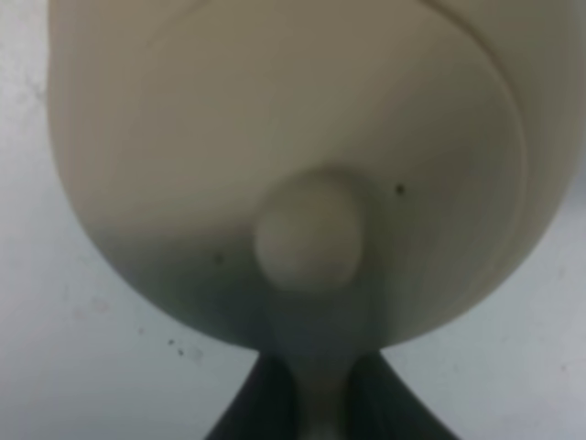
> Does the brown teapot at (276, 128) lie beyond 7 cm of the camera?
yep
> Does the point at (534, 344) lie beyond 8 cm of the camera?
yep
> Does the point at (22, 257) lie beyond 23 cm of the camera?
nope
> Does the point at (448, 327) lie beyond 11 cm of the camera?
yep
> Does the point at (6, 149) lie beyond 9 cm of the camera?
yep
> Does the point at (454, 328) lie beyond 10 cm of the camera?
yep
